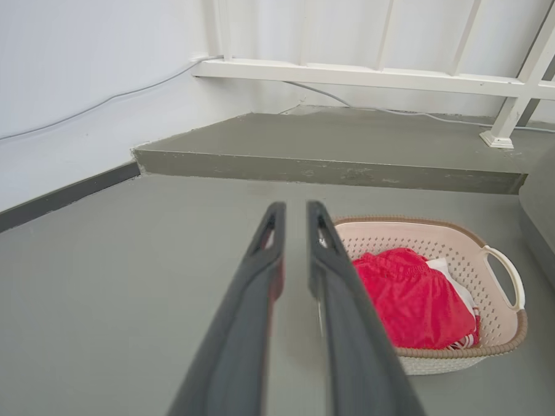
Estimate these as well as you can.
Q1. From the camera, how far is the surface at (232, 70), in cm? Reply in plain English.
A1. Measured from the camera, the surface at (232, 70) is 74.6cm away.

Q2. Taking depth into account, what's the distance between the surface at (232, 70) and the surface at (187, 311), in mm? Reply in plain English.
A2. A straight line from the surface at (232, 70) to the surface at (187, 311) would be 571mm long.

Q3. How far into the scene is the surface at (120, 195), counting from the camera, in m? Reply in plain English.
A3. The estimated depth of the surface at (120, 195) from the camera is 0.763m.

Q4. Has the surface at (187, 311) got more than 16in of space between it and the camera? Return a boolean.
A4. True

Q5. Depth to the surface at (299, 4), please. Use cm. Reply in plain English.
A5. The camera is separated from the surface at (299, 4) by 83.0cm.

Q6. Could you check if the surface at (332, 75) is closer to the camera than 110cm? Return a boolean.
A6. True

